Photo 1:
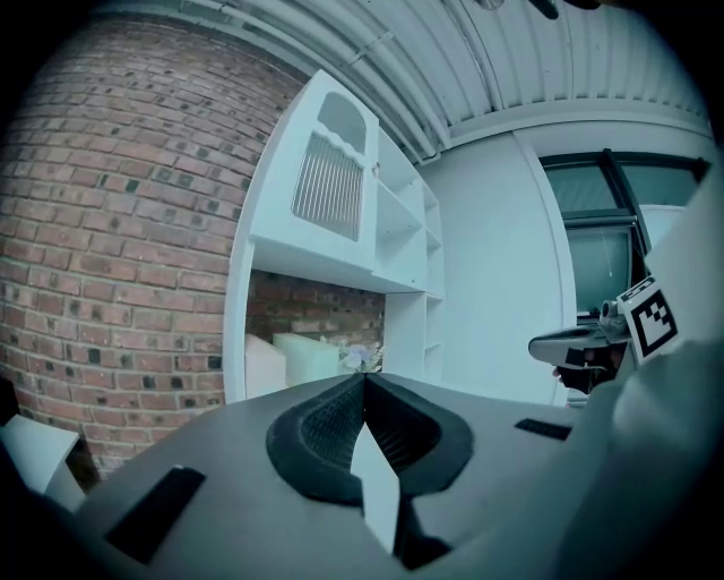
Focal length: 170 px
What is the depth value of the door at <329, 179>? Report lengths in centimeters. about 35.3 cm
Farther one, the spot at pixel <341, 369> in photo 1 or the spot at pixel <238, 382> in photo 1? the spot at pixel <341, 369> in photo 1
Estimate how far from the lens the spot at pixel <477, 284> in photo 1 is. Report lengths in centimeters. about 105.5 cm
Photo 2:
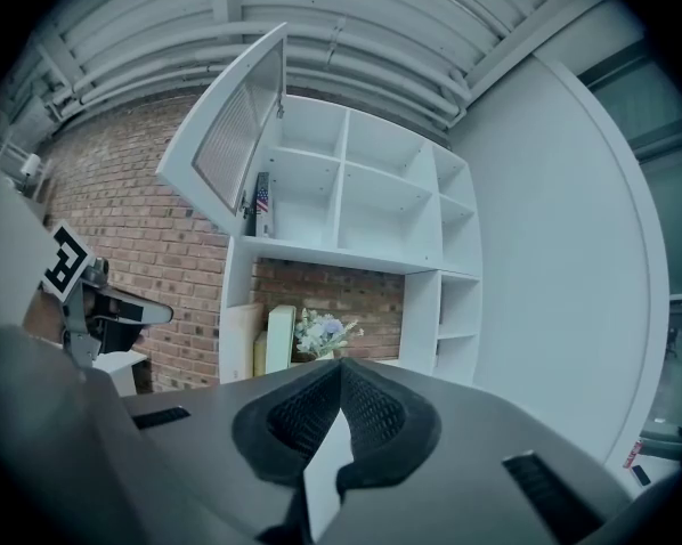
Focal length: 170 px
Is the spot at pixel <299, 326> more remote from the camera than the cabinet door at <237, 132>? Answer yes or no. yes
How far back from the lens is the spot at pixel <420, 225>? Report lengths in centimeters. about 70.6 cm
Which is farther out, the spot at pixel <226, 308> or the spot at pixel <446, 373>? the spot at pixel <446, 373>
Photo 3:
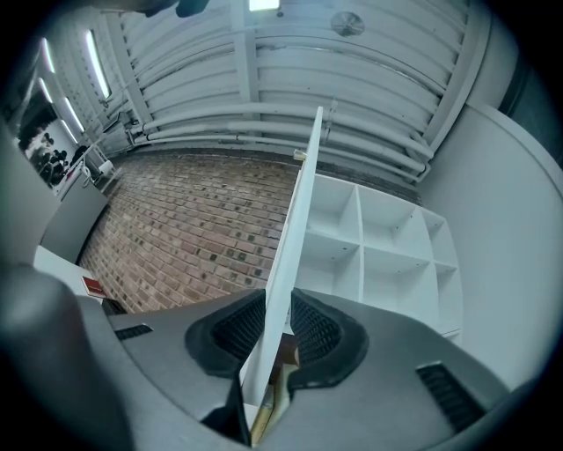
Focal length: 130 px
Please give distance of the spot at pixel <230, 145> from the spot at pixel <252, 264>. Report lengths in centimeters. about 132.2 cm
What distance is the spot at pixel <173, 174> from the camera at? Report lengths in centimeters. about 109.9 cm
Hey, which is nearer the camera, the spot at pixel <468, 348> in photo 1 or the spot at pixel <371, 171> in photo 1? the spot at pixel <371, 171> in photo 1
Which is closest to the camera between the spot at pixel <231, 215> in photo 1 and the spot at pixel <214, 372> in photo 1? the spot at pixel <214, 372> in photo 1
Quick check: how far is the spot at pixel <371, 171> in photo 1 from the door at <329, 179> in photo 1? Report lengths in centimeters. about 17.6 cm
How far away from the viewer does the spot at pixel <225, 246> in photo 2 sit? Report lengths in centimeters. about 68.2 cm
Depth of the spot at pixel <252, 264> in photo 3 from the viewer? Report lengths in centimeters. about 69.6 cm
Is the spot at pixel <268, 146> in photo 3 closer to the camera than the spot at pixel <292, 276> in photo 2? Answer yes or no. no
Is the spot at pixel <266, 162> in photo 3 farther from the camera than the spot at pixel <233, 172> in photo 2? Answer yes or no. yes
